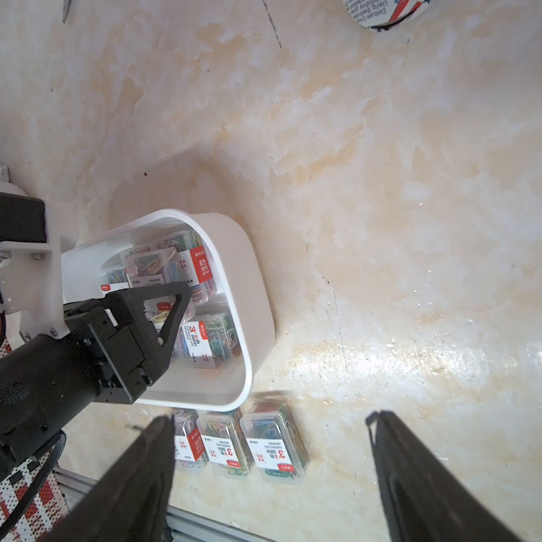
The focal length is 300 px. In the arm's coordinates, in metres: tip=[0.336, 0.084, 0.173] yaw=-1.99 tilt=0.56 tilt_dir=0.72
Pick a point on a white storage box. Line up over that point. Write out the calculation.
White storage box: pixel (218, 388)
Where the gripper would land: (378, 291)
Error right in the picture ≈ -0.127 m
Error up in the picture ≈ -0.098 m
Picture right, in the arm's axes = (cos(yaw), sin(yaw)) = (cos(-1.99), sin(-1.99)) = (-0.407, -0.913)
Picture up, in the arm's axes = (-sin(yaw), cos(yaw)) = (0.913, -0.407)
Move = error right × picture right + error up × picture up = -0.127 × (-0.407, -0.913) + (-0.098) × (0.913, -0.407) = (-0.038, 0.156) m
Goal = tip + move = (0.336, 0.084) + (-0.038, 0.156) = (0.298, 0.240) m
Length of the move = √((-0.038)² + 0.156²) = 0.161 m
Already lined up (within 0.02 m)? 0.161 ≥ 0.02, so no
